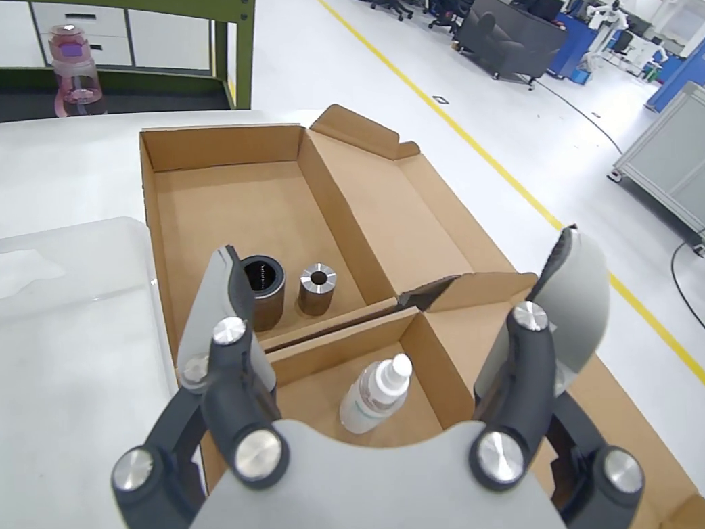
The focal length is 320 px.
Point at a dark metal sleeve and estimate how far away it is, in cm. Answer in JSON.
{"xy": [264, 294], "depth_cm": 30.8}
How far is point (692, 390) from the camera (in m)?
1.24
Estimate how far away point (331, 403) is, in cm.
32.8
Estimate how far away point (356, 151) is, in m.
0.56
